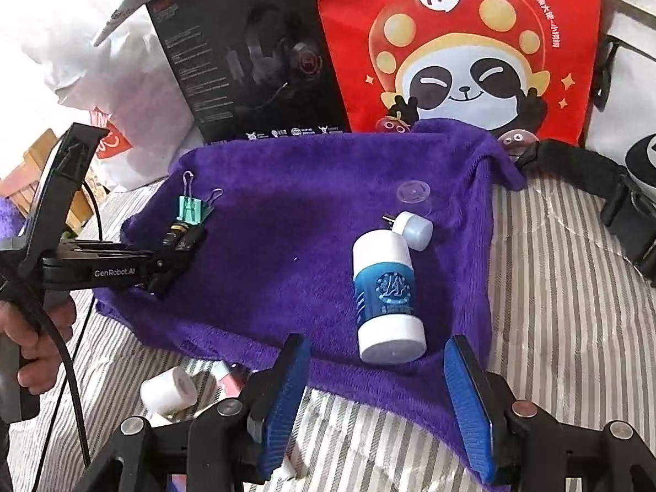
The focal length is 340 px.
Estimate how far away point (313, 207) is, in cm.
28.9
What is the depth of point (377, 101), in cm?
28.5
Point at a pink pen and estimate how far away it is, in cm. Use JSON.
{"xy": [231, 385], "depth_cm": 18.5}
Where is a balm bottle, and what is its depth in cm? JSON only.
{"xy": [390, 330], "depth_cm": 16.6}
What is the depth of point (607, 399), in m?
0.151
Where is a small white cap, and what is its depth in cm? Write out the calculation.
Pixel: (412, 226)
Endpoints: (394, 223), (430, 239)
Span in pixels = sqrt((430 - 394)^2 + (239 - 223)^2) = 39 px
Physical span: about 2.7 cm
Distance = focal length * physical span / span in pixels = 340 * 2.7 / 39 = 23.5 cm
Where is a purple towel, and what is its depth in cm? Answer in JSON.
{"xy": [270, 271], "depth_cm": 25.3}
